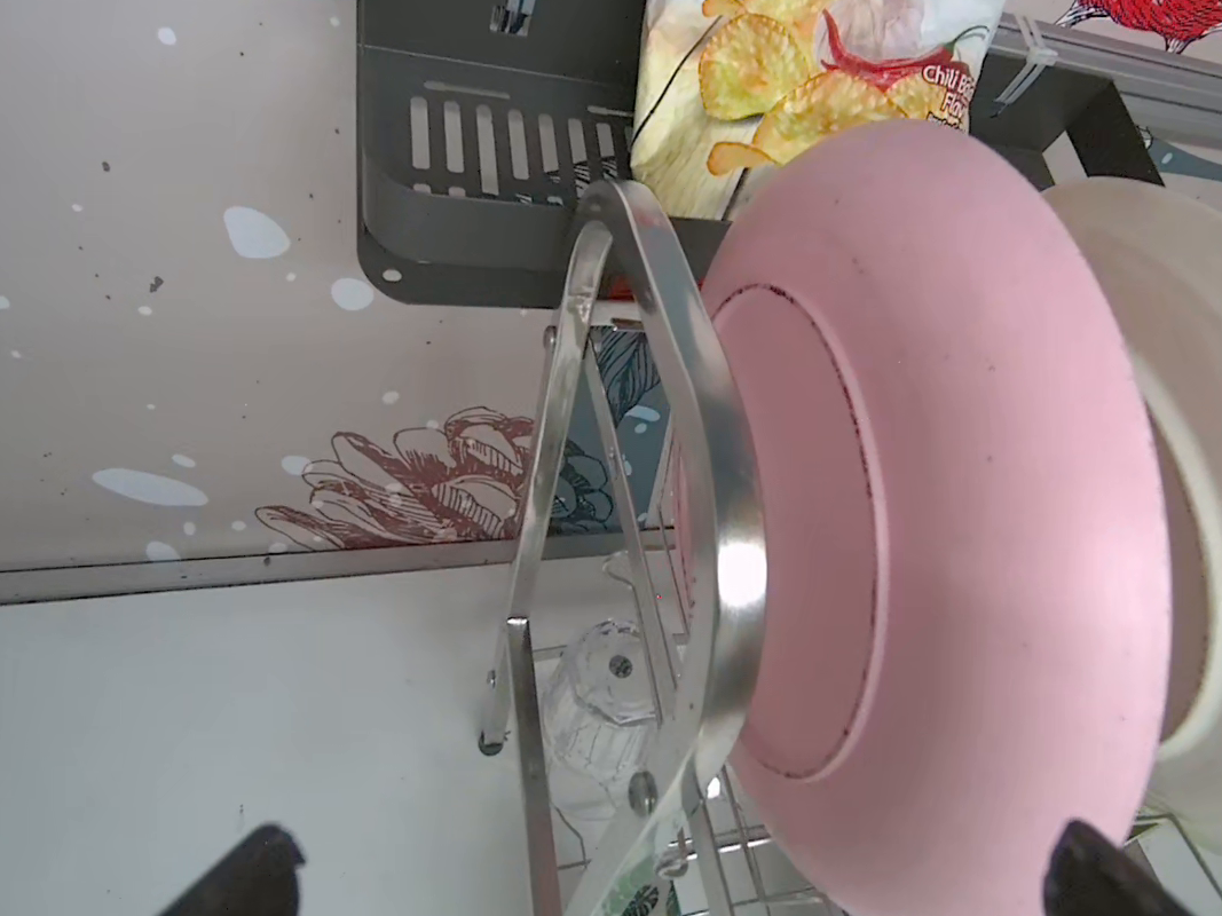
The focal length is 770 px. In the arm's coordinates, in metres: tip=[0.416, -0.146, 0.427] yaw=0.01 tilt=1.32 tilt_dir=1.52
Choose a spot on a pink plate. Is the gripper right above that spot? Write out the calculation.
Pink plate: at (938, 520)
Where the gripper would land: below the picture
Offset right in the picture ≈ 0.052 m
Offset up in the picture ≈ 0.057 m
Picture right, in the arm's axes = (cos(yaw), sin(yaw)) = (cos(0.01), sin(0.01)) = (1.000, 0.010)
Picture up, in the arm's axes = (-sin(yaw), cos(yaw)) = (-0.010, 1.000)
Move = offset right × picture right + offset up × picture up = 0.052 × (1.000, 0.010) + 0.057 × (-0.010, 1.000) = (0.051, 0.058) m
Goal = tip + move = (0.416, -0.146) + (0.051, 0.058) = (0.467, -0.088) m
Length of the move = √(0.051² + 0.058²) = 0.077 m
Lined up (within 0.02 m)? 0.077 ≥ 0.02, so no
